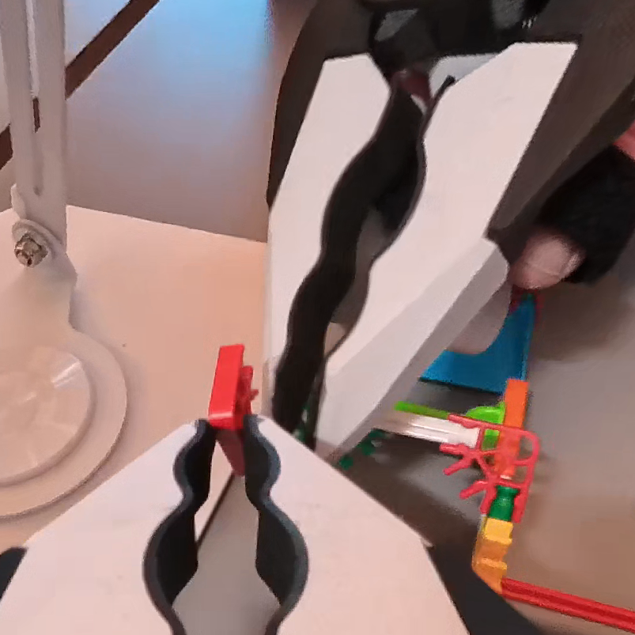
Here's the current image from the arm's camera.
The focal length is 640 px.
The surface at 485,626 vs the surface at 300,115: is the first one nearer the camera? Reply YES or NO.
YES

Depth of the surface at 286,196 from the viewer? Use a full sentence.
The range from the camera to the surface at 286,196 is 18.4 cm.

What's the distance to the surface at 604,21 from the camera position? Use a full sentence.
The distance from the camera to the surface at 604,21 comes out to 15.5 cm.

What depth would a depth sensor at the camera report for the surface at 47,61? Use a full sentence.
From the lens, the surface at 47,61 is about 20.3 cm away.

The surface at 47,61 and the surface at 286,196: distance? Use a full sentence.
Between the surface at 47,61 and the surface at 286,196, the distance is 8.4 cm.

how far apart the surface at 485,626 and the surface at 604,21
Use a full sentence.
A straight line from the surface at 485,626 to the surface at 604,21 would be 12.5 cm long.

